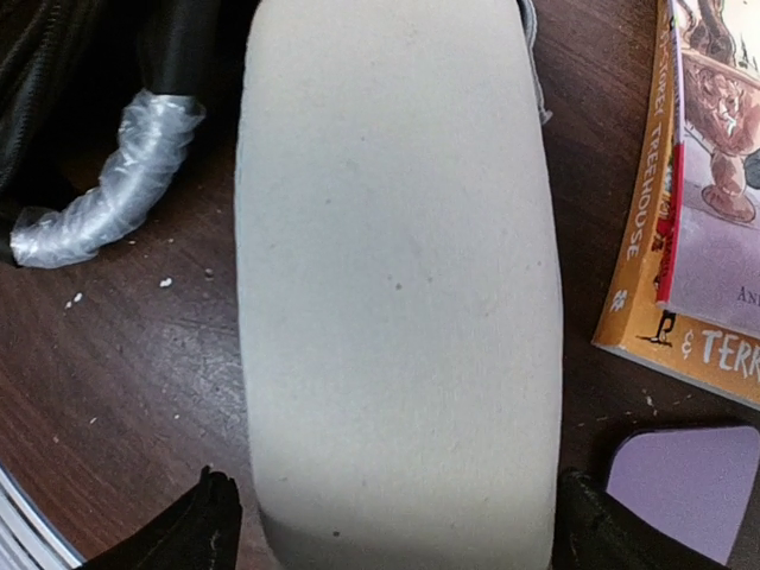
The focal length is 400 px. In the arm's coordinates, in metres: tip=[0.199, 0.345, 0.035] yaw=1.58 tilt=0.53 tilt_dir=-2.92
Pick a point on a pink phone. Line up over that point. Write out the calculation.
Pink phone: pixel (686, 480)
Going straight down, the gripper lands at: (392, 498)
Gap right in the picture ≈ 0.099 m
Gap up in the picture ≈ -0.014 m (measured in the arm's xy plane; from this camera angle, the point appears above the landing spot)
Picture right, in the arm's axes = (cos(yaw), sin(yaw)) = (cos(1.58), sin(1.58)) = (-0.009, 1.000)
Picture up, in the arm's axes = (-sin(yaw), cos(yaw)) = (-1.000, -0.009)
Move = gap right * picture right + gap up * picture up = 0.099 * (-0.009, 1.000) + (-0.014) * (-1.000, -0.009) = (0.013, 0.099) m
New position = tip + move = (0.199, 0.345) + (0.013, 0.099) = (0.212, 0.444) m
Distance to move = sqrt(0.013^2 + 0.099^2) = 0.100 m
Lined up before the move (within 0.02 m)? 0.100 >= 0.02, so no
